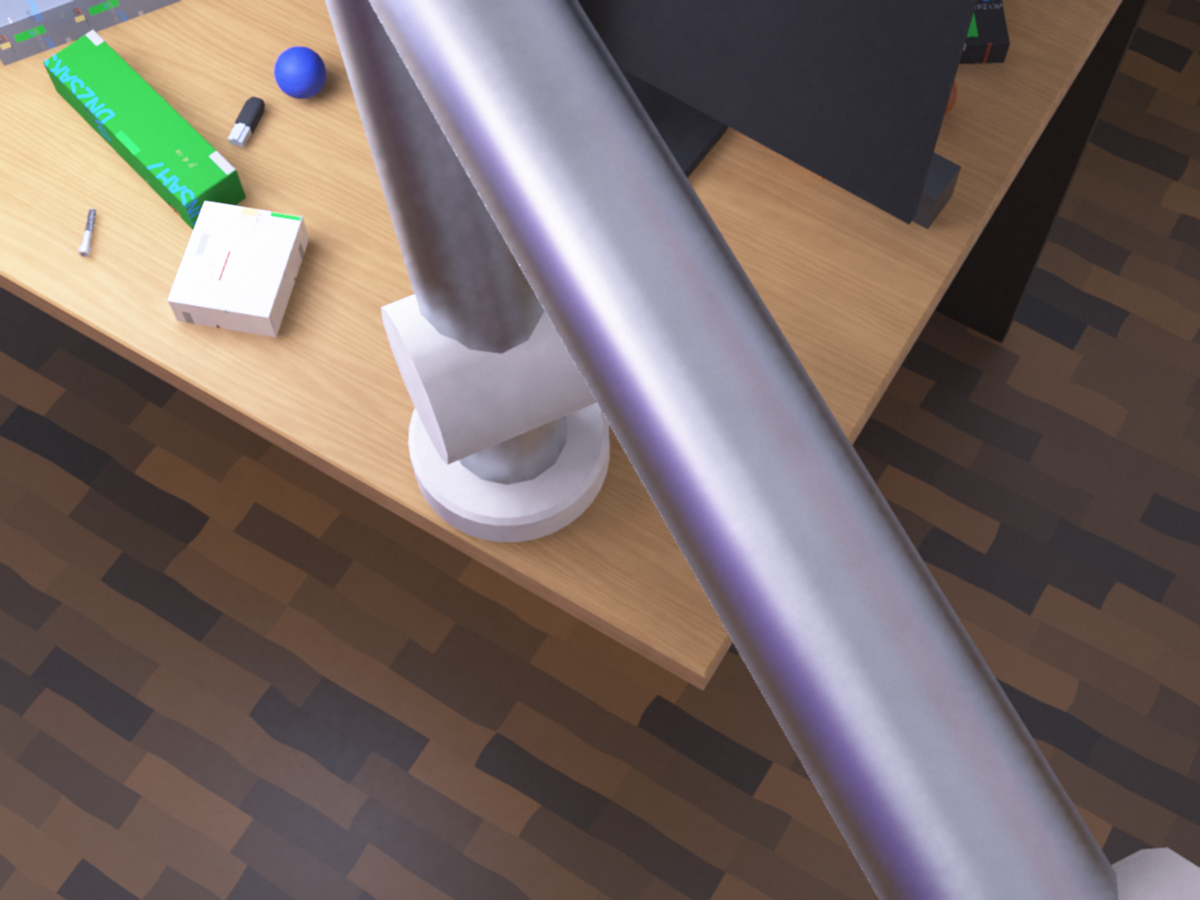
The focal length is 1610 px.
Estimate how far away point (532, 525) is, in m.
1.06
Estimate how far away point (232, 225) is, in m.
1.17
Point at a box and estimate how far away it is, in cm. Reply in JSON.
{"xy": [239, 269], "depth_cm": 114.9}
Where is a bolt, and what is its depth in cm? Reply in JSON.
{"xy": [88, 233], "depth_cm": 119.0}
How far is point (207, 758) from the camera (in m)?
1.71
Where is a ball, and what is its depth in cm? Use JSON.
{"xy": [300, 72], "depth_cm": 122.2}
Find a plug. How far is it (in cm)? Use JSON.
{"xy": [247, 121], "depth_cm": 122.9}
